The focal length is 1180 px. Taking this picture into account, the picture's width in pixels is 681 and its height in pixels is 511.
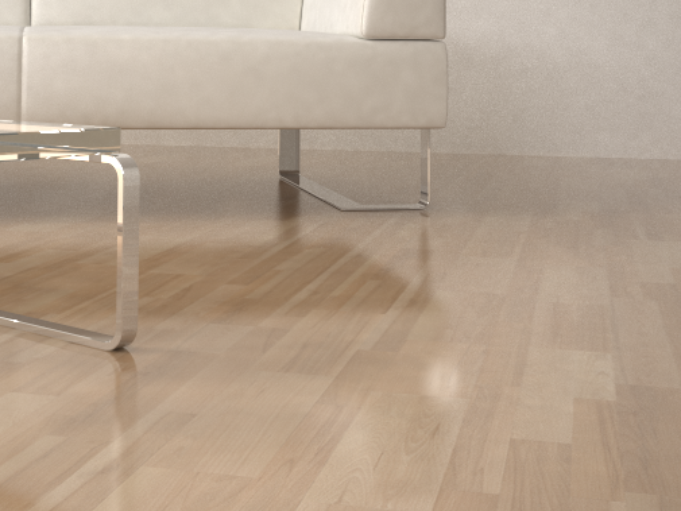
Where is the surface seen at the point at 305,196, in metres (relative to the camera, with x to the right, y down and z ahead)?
(-0.08, -0.14, 2.90)

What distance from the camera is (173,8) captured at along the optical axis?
292cm

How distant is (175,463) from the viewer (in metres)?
1.02

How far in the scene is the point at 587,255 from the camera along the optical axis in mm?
2093

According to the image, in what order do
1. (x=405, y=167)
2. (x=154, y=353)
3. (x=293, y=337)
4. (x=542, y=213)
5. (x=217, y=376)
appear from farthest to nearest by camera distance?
(x=405, y=167) → (x=542, y=213) → (x=293, y=337) → (x=154, y=353) → (x=217, y=376)

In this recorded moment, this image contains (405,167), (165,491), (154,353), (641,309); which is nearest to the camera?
(165,491)

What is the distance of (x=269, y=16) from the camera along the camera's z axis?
2981 millimetres

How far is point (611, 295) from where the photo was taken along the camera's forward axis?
5.73 ft

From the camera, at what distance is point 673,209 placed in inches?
108

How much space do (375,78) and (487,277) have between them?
28.1 inches

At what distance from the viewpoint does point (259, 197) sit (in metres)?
2.86

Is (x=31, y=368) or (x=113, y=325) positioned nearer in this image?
(x=31, y=368)

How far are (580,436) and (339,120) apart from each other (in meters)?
1.42

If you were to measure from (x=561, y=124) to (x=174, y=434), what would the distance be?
329 centimetres

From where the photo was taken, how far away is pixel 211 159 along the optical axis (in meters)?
3.88

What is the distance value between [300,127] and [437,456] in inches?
57.5

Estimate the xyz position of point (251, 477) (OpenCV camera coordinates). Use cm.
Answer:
(-7, 17, 99)

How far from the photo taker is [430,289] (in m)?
1.77

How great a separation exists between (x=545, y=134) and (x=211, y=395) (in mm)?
3159

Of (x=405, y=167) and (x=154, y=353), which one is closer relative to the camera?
(x=154, y=353)

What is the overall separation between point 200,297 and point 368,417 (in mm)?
575

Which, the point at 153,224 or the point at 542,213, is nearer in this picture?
the point at 153,224

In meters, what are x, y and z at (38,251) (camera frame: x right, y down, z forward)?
(-0.51, -0.01, 2.03)
